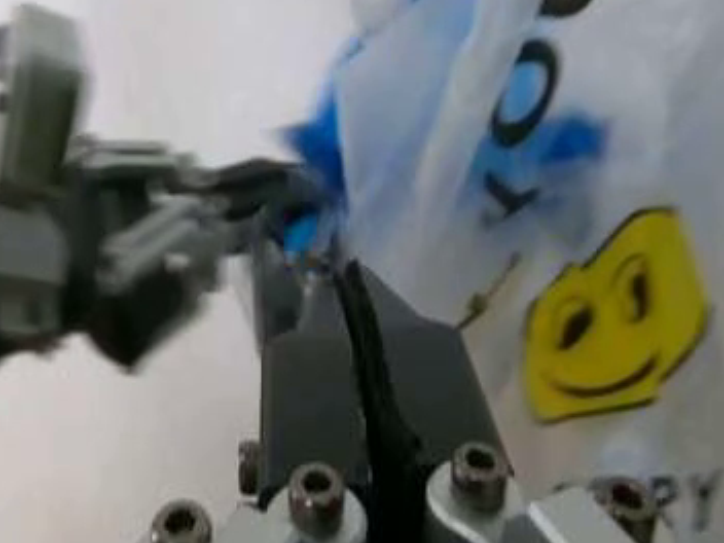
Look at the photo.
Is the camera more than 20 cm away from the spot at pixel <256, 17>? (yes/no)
Yes.
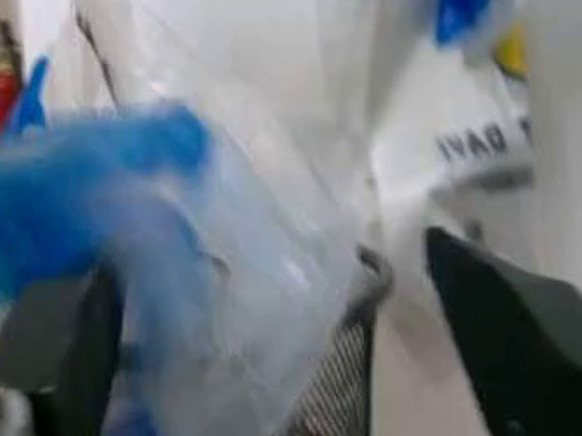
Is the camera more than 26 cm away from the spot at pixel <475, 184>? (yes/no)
Yes.
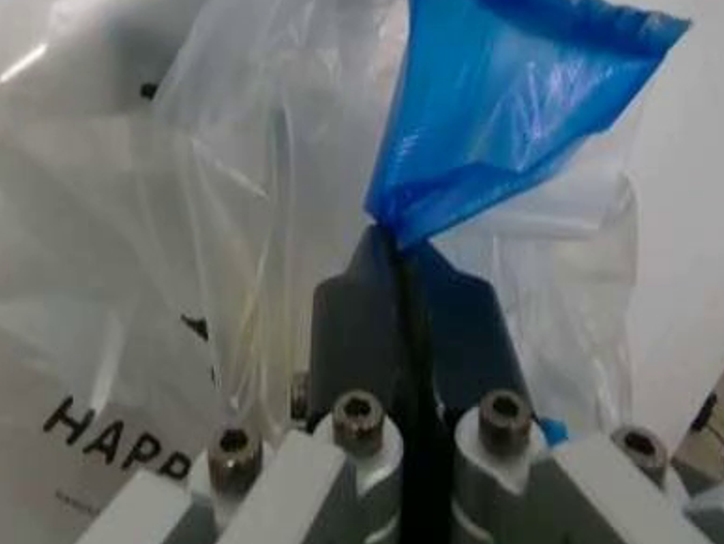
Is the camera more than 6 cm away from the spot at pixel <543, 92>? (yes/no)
Yes.
